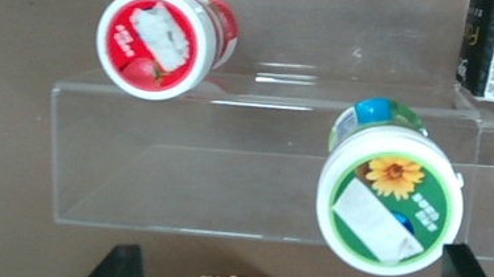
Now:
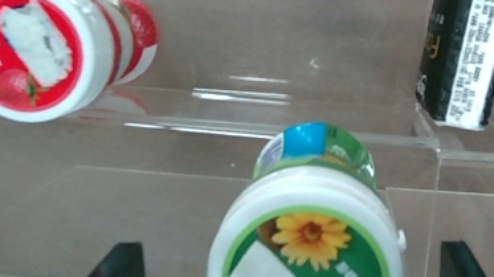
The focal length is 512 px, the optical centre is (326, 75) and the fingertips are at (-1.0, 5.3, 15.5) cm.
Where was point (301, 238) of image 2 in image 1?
[387, 176]
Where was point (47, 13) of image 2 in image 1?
[170, 13]
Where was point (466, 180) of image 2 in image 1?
out of view
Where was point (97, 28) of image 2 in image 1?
[206, 24]
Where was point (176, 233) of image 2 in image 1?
[265, 190]
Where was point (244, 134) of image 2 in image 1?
[320, 109]
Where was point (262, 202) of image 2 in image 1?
[358, 150]
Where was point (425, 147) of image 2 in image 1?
[467, 118]
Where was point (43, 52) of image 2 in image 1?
[166, 44]
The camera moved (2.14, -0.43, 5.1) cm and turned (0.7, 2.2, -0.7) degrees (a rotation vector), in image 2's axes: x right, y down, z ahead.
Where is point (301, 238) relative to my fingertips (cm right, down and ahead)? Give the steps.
Match in image 1: (387, 176)
Lens distortion: small
With the camera's turn undone = (387, 176) rotated by (-0.7, -2.2, 0.7) degrees = (366, 183)
Disparity in x = 366 - 301 = 65 px
Pixels from centre = 366 - 326 = 40 px
Depth = (focal length * move right - pixels from centre * move ahead) / disparity = (512 * 2.14 - 40 * 5.1) / 65 = (1095.68 - 204) / 65 = 891.68 / 65 = 13.7 cm
Right of the camera = (x - centre x) * depth / focal length = (301 - 326) * 13.7 / 512 = -0.7 cm
Down from the camera = (y - centre y) * depth / focal length = (238 - 75) * 13.7 / 512 = 4.4 cm
Offset = (right, down, depth) - fingertips = (-0.7, 4.4, 13.7) - (-1.0, 5.3, 15.5) = (0.3, -0.9, -1.8) cm
Between the fingers? maybe
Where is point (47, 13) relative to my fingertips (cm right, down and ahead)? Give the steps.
Match in image 1: (170, 13)
Lens distortion: small
With the camera's turn undone = (170, 13) rotated by (-0.7, -2.2, 0.7) degrees = (149, 17)
Disparity in x = 149 - 47 = 102 px
Pixels from centre = 149 - 326 = -177 px
Depth = (focal length * move right - pixels from centre * move ahead) / disparity = (512 * 2.14 - (-177) * 5.1) / 102 = (1095.68 - (-902.7)) / 102 = 1998.38 / 102 = 19.6 cm
Right of the camera = (x - centre x) * depth / focal length = (47 - 326) * 19.6 / 512 = -10.7 cm
Down from the camera = (y - centre y) * depth / focal length = (13 - 75) * 19.6 / 512 = -2.4 cm
Offset = (right, down, depth) - fingertips = (-10.7, -2.4, 19.6) - (-1.0, 5.3, 15.5) = (-9.7, -7.7, 4.1) cm
Between the fingers? no
